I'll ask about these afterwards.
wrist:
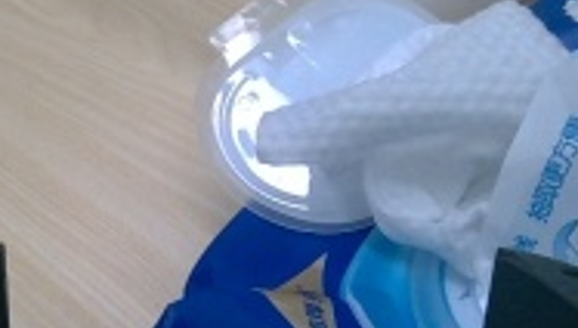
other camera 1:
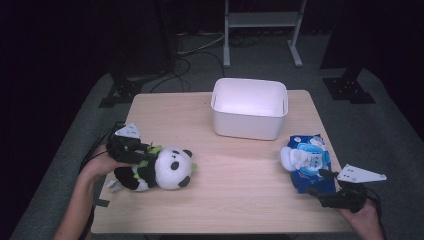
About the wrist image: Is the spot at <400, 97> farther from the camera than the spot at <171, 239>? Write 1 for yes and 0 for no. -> 0
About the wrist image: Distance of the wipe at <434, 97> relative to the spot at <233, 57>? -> Roughly 7cm.
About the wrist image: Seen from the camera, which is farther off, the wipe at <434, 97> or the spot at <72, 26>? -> The spot at <72, 26>.
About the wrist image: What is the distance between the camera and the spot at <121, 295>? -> Roughly 19cm.
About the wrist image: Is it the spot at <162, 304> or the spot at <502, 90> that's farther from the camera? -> The spot at <162, 304>.
